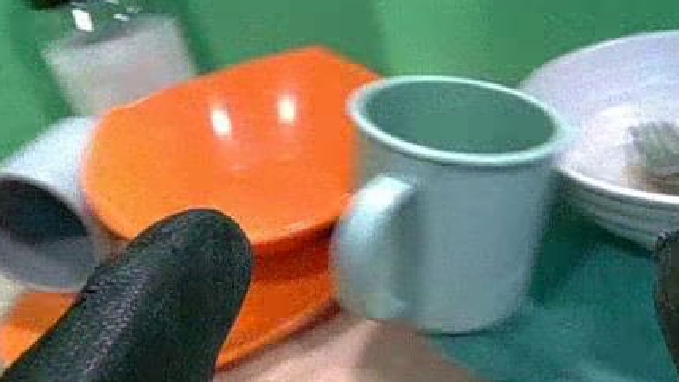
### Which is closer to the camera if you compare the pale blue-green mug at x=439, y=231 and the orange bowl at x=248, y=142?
the pale blue-green mug

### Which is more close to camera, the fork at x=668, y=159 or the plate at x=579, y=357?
the plate

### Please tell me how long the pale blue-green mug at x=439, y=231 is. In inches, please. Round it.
4 inches

